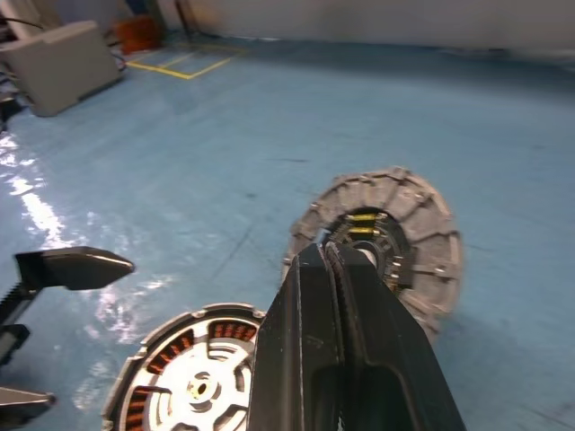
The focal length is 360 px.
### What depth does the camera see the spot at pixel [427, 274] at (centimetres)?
13.4 cm

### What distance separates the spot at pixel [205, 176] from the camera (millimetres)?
373 mm

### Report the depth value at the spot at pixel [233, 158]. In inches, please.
15.3 in

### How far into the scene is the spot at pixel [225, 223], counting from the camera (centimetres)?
30.6 cm

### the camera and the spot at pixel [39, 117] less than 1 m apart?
yes

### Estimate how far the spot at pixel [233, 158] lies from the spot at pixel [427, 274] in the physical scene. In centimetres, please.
29.0 cm

